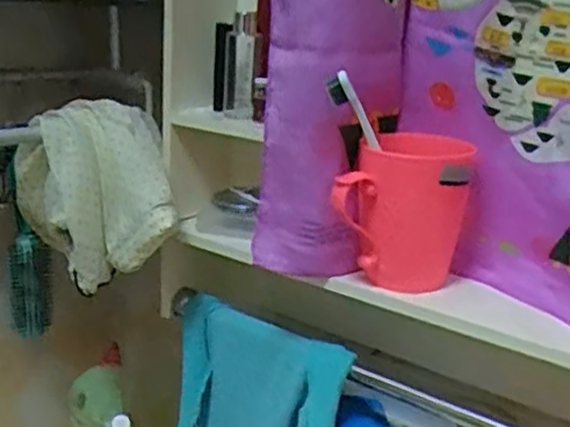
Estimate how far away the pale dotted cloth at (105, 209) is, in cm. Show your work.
Endpoints: (88, 99), (88, 296)
Physical size ≈ 18.0 cm
Size in the image = 296 − 99 = 197 px
Focal length ≈ 700 px
Distance from the camera = focal length × physical size / size in the image = 700 × 18.0 / 197 = 64.0 cm
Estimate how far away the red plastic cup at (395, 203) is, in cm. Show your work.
Endpoints: (405, 133), (405, 293)
Physical size ≈ 12.3 cm
Size in the image = 293 − 133 = 160 px
Distance from the camera = focal length × physical size / size in the image = 700 × 12.3 / 160 = 53.8 cm
